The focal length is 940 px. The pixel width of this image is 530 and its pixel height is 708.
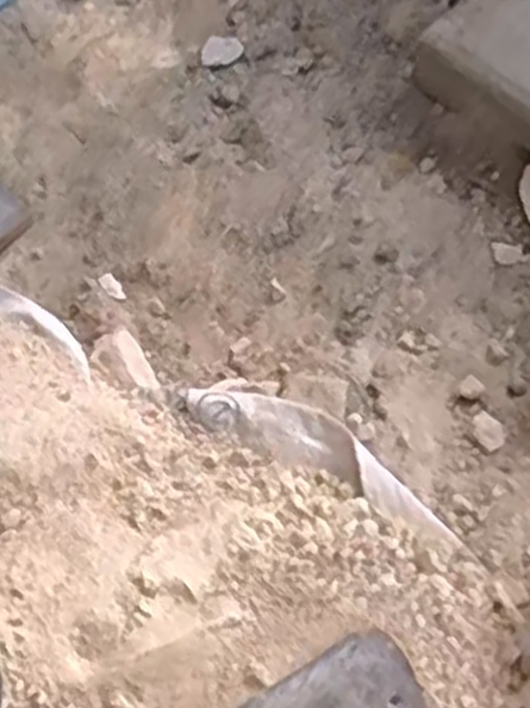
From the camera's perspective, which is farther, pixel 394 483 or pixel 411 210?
pixel 411 210

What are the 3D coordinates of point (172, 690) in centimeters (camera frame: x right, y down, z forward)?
(-5.2, 18.5, 52.0)

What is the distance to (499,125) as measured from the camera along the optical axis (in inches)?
31.49

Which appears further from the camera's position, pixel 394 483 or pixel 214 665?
pixel 394 483

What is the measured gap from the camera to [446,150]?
2.646ft

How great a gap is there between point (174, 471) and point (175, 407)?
0.051 metres

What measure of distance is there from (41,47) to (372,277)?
401 millimetres

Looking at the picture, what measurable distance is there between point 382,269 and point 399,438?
0.144 metres

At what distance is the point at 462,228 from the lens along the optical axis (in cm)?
76.2

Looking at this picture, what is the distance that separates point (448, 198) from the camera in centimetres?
78.2

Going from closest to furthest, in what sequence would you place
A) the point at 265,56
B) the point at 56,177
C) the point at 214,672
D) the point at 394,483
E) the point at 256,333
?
the point at 214,672 → the point at 394,483 → the point at 256,333 → the point at 56,177 → the point at 265,56

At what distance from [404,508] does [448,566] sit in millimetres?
43

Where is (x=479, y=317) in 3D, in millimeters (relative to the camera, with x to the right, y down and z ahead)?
(155, -27, 717)

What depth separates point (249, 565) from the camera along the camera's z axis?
55.8 centimetres

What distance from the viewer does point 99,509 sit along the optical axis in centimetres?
58.3

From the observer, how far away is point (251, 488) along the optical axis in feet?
1.981

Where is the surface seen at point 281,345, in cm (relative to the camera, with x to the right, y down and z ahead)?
(1.1, -0.7, 69.6)

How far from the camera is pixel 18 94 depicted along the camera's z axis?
83.4 cm

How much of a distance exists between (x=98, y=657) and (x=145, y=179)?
1.344 feet

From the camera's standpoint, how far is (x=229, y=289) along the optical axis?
0.729 metres

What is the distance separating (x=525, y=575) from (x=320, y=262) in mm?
273

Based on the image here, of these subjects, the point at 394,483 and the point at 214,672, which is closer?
the point at 214,672

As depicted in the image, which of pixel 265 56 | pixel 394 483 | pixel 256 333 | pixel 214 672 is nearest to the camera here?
pixel 214 672
